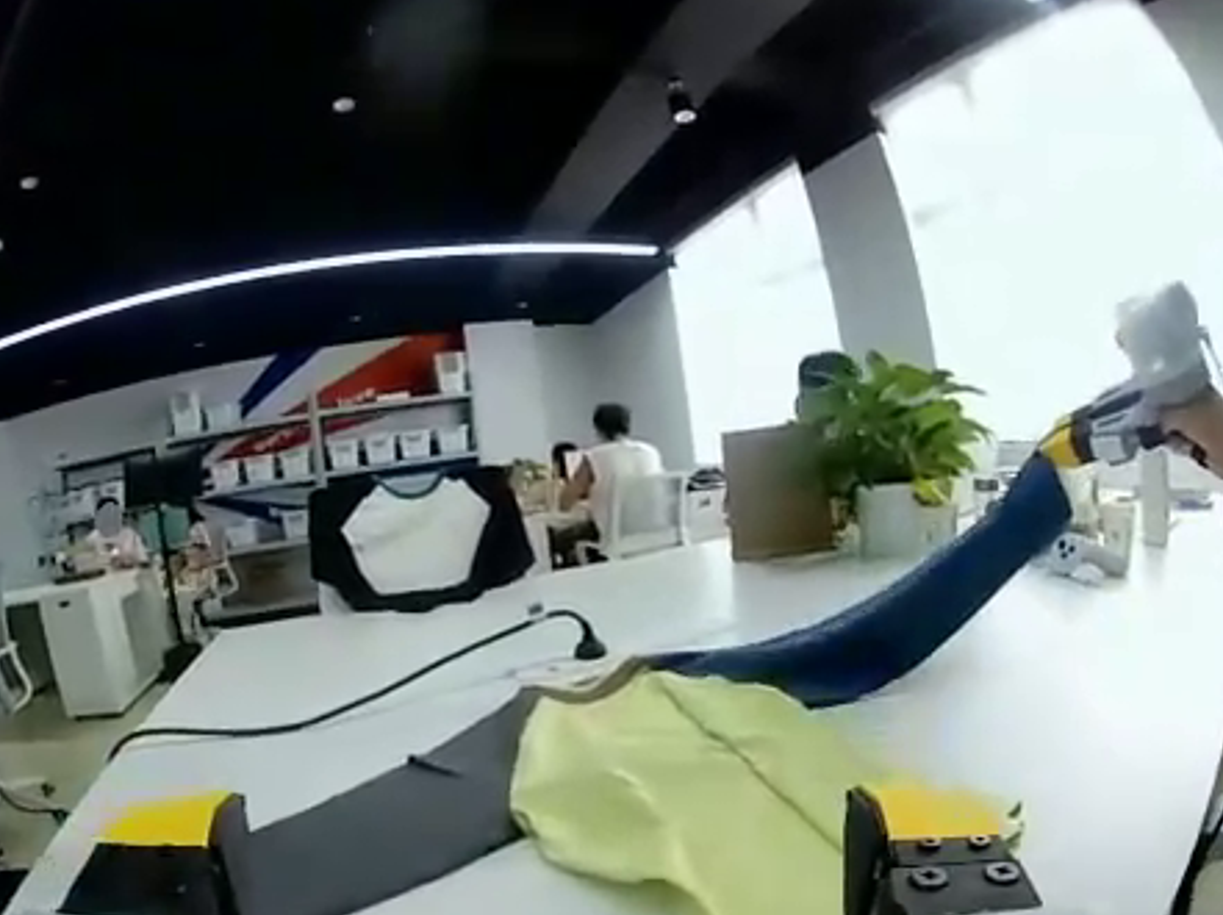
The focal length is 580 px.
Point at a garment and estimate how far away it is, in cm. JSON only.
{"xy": [417, 561], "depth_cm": 120.7}
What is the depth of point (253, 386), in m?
4.880
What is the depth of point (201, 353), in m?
4.644
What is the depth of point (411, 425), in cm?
513.2
